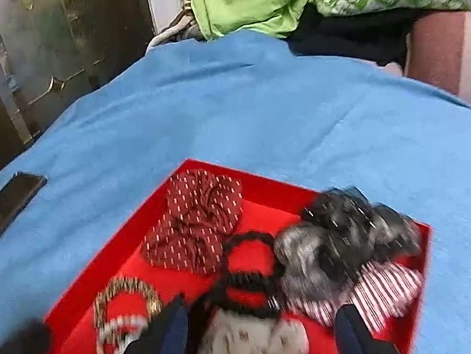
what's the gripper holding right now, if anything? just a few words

nothing, it looks open

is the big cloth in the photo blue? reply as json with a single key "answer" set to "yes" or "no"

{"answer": "yes"}

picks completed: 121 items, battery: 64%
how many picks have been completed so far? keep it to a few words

121 items

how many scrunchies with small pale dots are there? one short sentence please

there's one dotted scrunchie.

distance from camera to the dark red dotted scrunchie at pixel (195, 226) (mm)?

The dark red dotted scrunchie at pixel (195, 226) has a depth from the camera of 265 mm.

